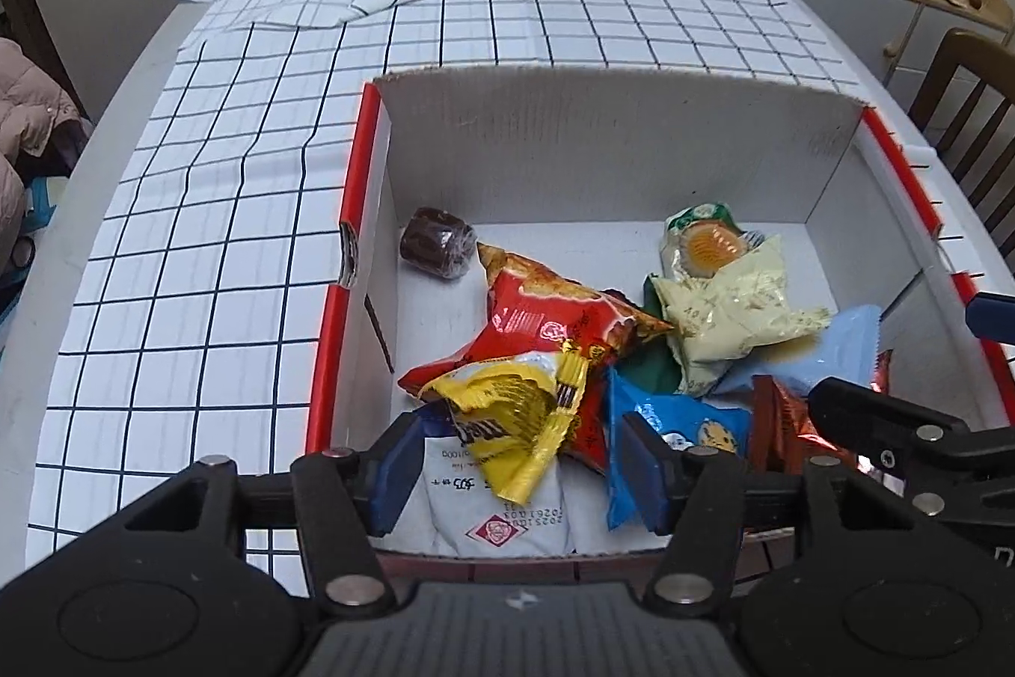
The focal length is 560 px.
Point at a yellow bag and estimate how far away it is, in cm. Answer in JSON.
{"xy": [516, 405], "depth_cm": 19.6}
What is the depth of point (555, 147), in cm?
29.3
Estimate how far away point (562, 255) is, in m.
0.326
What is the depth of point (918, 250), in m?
0.233
